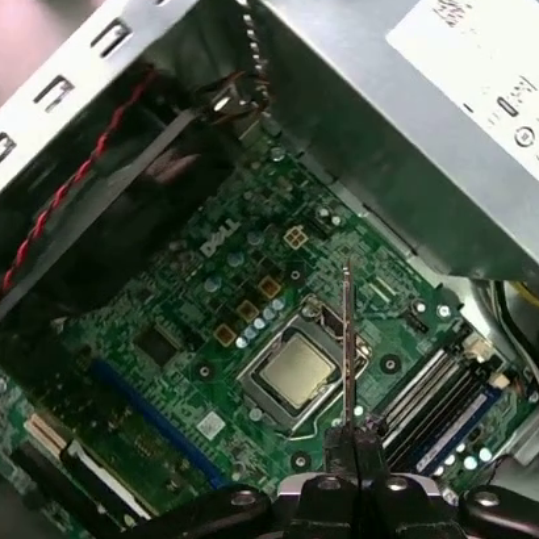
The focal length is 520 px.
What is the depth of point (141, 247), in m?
0.228
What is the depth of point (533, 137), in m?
0.163
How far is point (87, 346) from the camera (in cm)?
29.6
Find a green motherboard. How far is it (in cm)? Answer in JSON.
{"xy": [200, 383], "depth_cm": 29.8}
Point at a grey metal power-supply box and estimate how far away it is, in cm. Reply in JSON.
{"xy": [469, 79], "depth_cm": 16.4}
